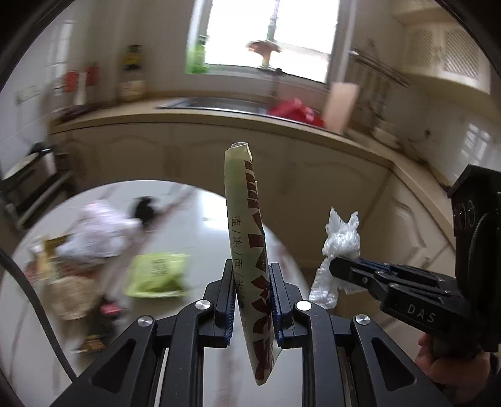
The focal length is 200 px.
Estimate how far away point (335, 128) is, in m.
0.79
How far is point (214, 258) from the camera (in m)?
0.34
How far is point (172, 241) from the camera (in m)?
0.35
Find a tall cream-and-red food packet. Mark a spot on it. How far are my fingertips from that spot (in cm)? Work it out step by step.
Where the fingertips would meet: at (249, 271), depth ≈ 13.1 cm
Tall cream-and-red food packet: at (249, 259), depth ≈ 9.2 cm
Ahead = object depth - fingertip depth = 9.2 - 13.1 = -3.9 cm
Right of the fingertips ≈ 0.0 cm
Down from the fingertips ≈ -1.6 cm
Total distance = √(ahead² + right² + down²) = √((-3.9)² + 0.0² + (-1.6)²) = 4.2 cm
